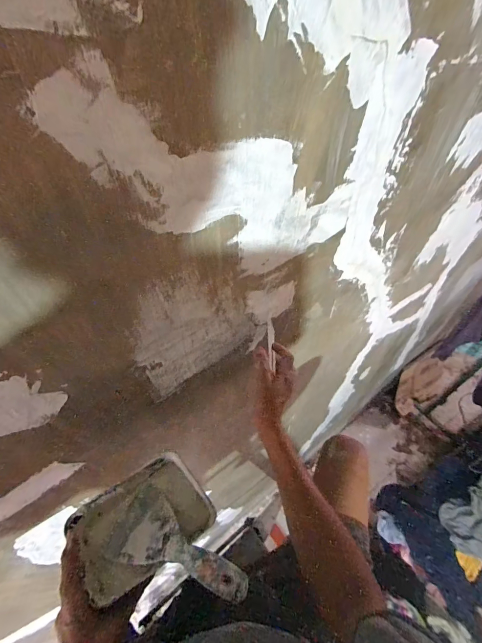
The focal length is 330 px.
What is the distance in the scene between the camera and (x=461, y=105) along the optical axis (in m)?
0.485

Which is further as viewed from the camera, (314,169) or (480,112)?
(480,112)

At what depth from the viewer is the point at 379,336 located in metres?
1.173

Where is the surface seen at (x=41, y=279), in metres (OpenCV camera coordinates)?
(-0.169, -0.035, 0.280)

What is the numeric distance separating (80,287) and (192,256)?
4.70 inches

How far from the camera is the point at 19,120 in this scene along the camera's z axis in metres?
0.201

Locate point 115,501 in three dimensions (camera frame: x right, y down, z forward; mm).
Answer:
(-182, 260, 478)

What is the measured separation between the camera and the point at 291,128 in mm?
329

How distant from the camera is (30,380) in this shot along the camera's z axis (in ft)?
1.158

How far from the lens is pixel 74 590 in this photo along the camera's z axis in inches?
15.27

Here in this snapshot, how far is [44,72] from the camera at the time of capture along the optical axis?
0.635 ft

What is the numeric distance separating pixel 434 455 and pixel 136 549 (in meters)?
2.551

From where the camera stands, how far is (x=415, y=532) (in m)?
1.455

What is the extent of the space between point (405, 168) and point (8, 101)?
514 millimetres

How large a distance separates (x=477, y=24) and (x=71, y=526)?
2.631ft

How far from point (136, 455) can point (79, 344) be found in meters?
0.341

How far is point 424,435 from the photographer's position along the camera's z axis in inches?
95.78

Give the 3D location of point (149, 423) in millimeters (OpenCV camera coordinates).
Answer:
(-165, 183, 595)

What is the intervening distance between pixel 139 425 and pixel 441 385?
2481 mm

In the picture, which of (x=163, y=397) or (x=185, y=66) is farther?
(x=163, y=397)

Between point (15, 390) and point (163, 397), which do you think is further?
point (163, 397)

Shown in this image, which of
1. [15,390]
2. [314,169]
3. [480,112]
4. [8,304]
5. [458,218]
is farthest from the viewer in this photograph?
[458,218]

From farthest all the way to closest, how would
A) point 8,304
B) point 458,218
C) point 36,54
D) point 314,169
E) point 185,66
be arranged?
1. point 458,218
2. point 314,169
3. point 8,304
4. point 185,66
5. point 36,54
